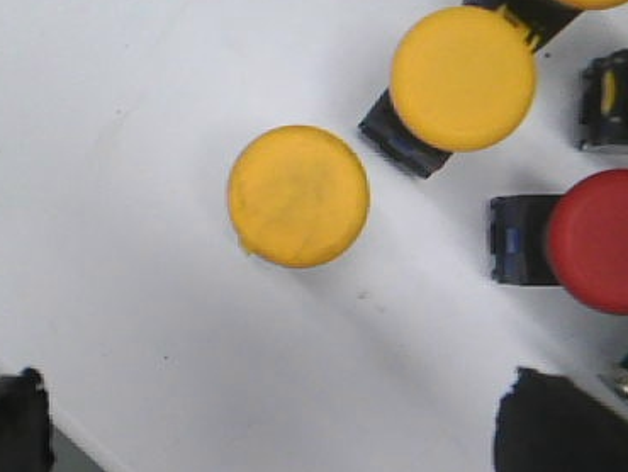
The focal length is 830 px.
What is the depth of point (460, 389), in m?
0.290
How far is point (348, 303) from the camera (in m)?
0.291
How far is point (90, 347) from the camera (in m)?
0.292
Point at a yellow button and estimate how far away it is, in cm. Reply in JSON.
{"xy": [299, 189], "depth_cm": 21.9}
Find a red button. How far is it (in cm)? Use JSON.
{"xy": [623, 240], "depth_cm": 21.5}
